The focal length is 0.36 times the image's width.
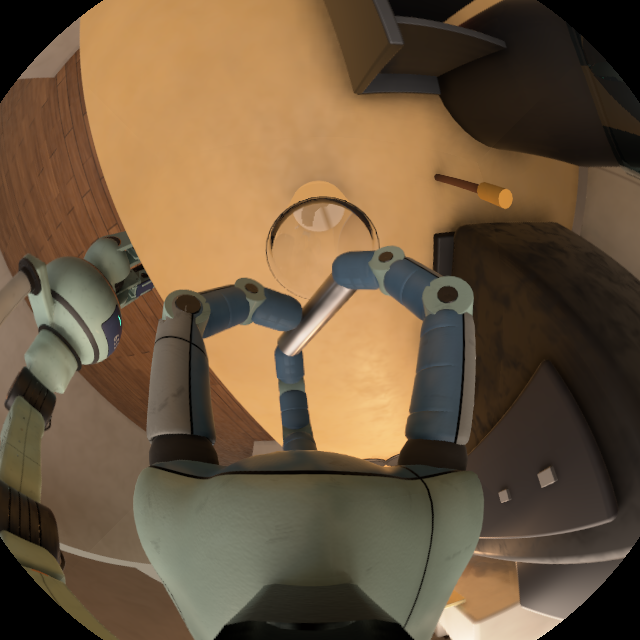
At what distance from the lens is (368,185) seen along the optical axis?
24.7 cm

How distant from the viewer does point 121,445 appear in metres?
2.491

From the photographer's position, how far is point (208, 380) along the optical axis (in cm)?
6.3

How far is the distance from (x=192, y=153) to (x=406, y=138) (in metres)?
0.261

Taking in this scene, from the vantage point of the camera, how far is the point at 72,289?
1.029 feet

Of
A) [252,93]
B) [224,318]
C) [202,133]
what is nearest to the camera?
[224,318]

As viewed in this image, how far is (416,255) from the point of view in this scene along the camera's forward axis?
30.7cm

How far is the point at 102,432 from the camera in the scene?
7.261 ft

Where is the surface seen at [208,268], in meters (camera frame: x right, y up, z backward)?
(-0.164, 0.076, -0.311)

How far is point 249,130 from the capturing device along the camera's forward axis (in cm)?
19.8

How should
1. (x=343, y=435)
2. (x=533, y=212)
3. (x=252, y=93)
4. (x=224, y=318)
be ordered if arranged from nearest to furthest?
(x=224, y=318)
(x=252, y=93)
(x=533, y=212)
(x=343, y=435)

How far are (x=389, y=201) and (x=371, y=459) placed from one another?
3.152 ft

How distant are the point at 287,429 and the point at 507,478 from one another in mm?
254

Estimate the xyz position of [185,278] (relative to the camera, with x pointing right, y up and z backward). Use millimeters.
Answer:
(-210, 65, -318)

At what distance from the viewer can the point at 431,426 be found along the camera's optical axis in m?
0.048

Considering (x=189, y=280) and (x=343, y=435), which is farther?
(x=343, y=435)

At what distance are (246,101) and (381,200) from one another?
0.682 ft

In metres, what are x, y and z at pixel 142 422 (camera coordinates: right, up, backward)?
(-3.006, -1.736, -2.873)

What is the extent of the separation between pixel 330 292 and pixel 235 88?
0.906 ft

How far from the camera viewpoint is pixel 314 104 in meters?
0.182

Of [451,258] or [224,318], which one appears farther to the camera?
[451,258]

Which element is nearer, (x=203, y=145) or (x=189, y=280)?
(x=203, y=145)

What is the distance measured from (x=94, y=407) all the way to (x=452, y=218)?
444.0cm
